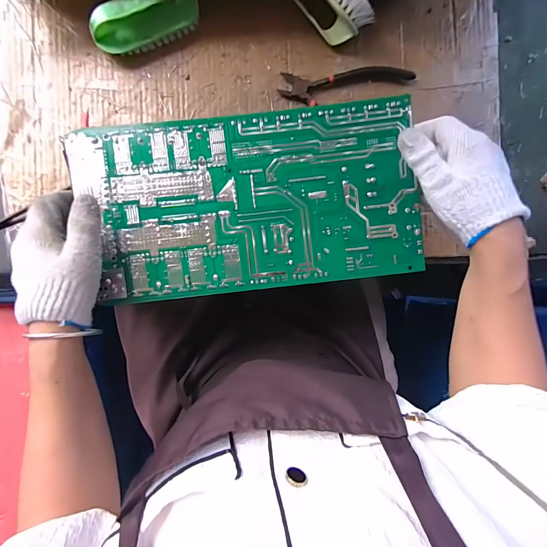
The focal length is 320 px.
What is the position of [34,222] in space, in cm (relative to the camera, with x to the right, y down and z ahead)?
(-21.4, -4.5, 27.8)

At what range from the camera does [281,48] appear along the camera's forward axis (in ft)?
1.296

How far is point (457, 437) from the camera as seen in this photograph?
9.57 inches

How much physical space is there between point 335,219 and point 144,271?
0.699 feet

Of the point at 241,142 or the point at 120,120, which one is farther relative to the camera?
the point at 120,120

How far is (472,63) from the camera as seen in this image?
0.411 meters

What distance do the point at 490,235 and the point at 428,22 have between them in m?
0.310

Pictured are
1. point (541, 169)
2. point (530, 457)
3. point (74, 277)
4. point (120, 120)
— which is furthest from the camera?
point (541, 169)

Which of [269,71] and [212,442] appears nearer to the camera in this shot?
[212,442]

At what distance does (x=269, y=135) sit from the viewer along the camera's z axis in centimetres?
34.3

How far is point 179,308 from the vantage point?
0.533 meters

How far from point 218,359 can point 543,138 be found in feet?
1.798

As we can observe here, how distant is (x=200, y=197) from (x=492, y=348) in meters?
0.325

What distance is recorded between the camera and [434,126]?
32.3cm

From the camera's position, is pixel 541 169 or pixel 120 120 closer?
pixel 120 120

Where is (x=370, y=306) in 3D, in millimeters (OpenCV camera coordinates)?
(170, 59, 569)

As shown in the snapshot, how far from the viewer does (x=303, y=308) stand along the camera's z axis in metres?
0.534

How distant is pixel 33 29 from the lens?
0.367 metres

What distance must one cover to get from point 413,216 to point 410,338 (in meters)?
0.658

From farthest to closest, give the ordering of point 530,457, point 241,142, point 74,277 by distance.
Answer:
point 241,142 > point 74,277 > point 530,457

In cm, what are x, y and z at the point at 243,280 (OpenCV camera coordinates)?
(-3.3, 0.8, 34.7)

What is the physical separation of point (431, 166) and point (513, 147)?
0.218 m

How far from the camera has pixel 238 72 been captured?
39.1cm
